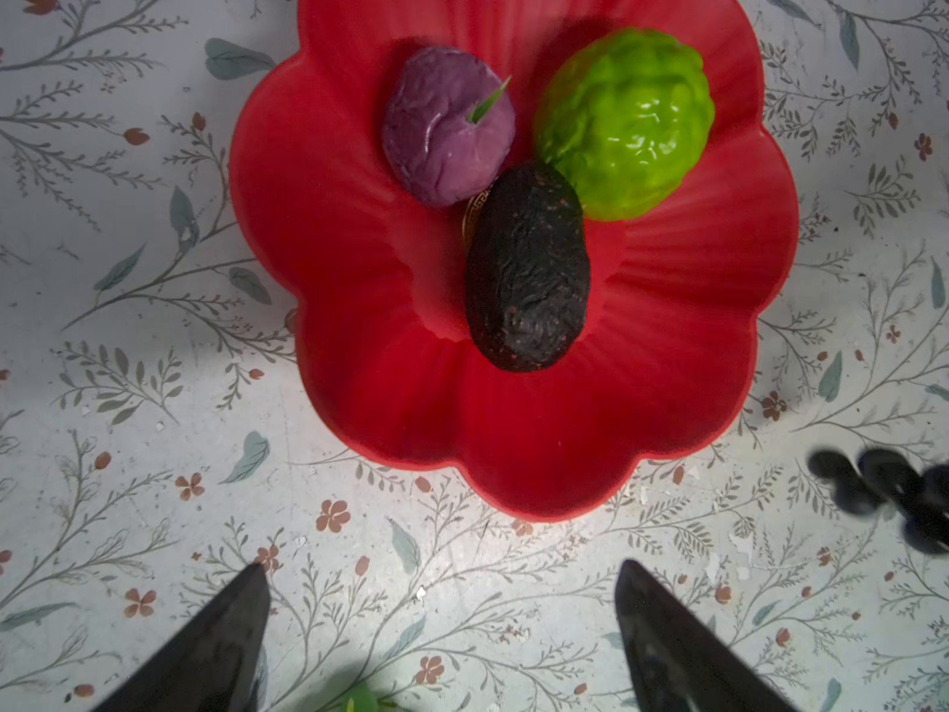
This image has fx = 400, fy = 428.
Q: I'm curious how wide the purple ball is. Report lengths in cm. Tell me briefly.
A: My estimate is 5.4cm.
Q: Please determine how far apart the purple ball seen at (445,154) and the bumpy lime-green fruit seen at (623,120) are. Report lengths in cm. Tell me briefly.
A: Looks like 7.2cm.
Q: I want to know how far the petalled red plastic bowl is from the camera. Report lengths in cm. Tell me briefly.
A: The petalled red plastic bowl sits about 20.1cm away.
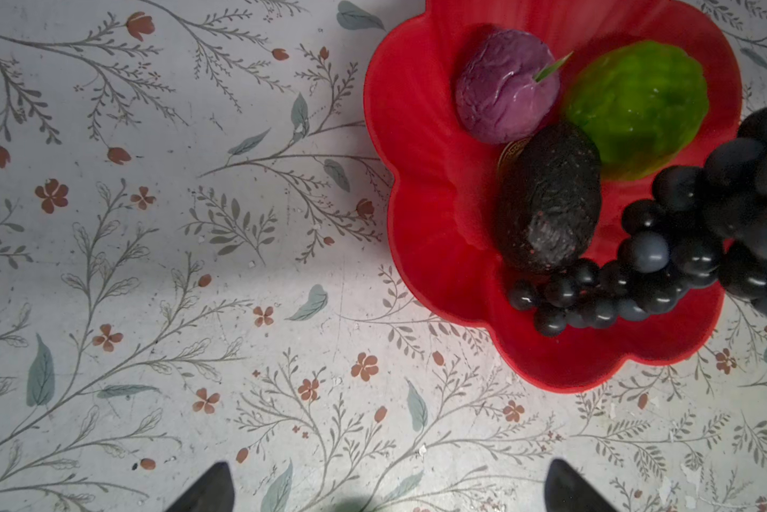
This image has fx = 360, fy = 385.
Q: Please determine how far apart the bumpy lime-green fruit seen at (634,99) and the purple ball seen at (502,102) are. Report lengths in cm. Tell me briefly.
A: Looks like 7.2cm.
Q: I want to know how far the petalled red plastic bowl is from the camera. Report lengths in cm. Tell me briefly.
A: The petalled red plastic bowl sits about 23.6cm away.
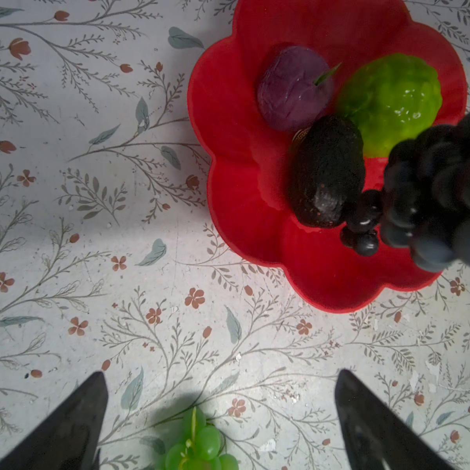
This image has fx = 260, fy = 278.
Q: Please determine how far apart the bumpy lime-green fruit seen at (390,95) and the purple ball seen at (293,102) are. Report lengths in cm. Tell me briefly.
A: Looks like 7.1cm.
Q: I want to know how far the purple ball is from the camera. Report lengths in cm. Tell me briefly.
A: The purple ball sits about 19.9cm away.
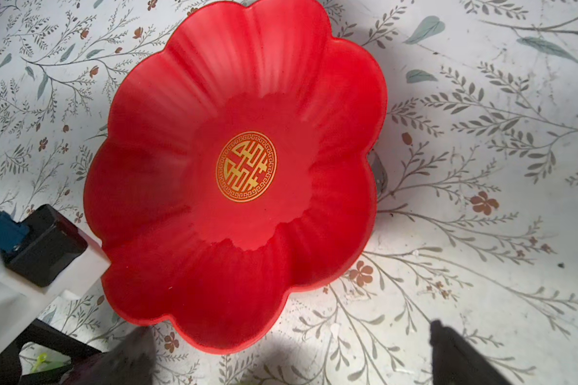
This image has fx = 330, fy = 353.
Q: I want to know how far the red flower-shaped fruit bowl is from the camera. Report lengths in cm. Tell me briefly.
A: The red flower-shaped fruit bowl sits about 28.1cm away.
